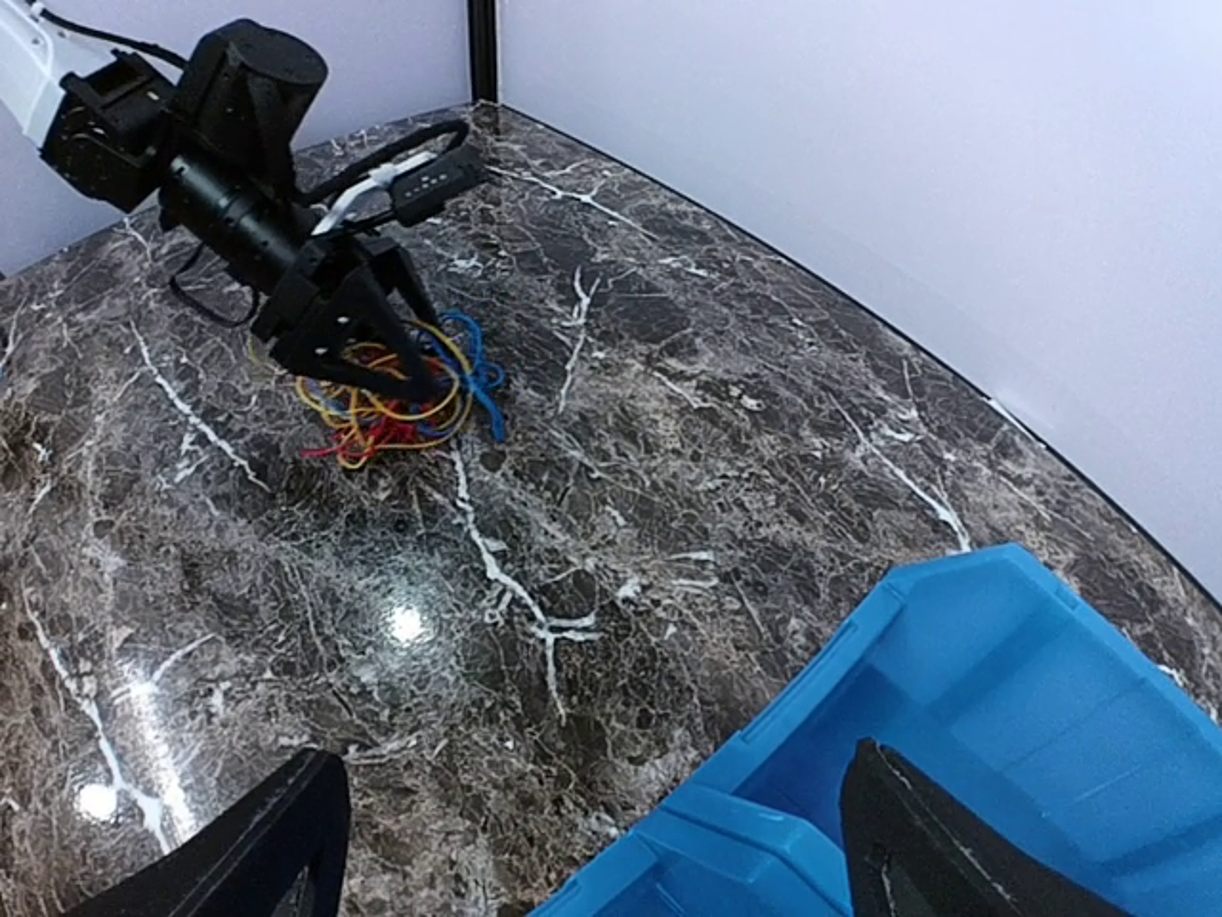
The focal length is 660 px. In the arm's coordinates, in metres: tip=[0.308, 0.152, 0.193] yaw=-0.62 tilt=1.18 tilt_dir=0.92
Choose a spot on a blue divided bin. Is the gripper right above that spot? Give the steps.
Blue divided bin: at (969, 663)
Spot straight below the gripper: (568, 874)
Offset right in the picture ≈ 0.178 m
Offset up in the picture ≈ 0.077 m
Picture right, in the arm's axes = (cos(yaw), sin(yaw)) = (cos(-0.62), sin(-0.62)) = (0.814, -0.581)
Picture up, in the arm's axes = (-sin(yaw), cos(yaw)) = (0.581, 0.814)
Move = offset right * picture right + offset up * picture up = 0.178 * (0.814, -0.581) + 0.077 * (0.581, 0.814) = (0.190, -0.041) m
Target = tip + move = (0.308, 0.152) + (0.190, -0.041) = (0.498, 0.111) m
Length of the move = sqrt(0.190^2 + (-0.041)^2) = 0.194 m
Lined up (within 0.02 m)? 0.194 >= 0.02, so no
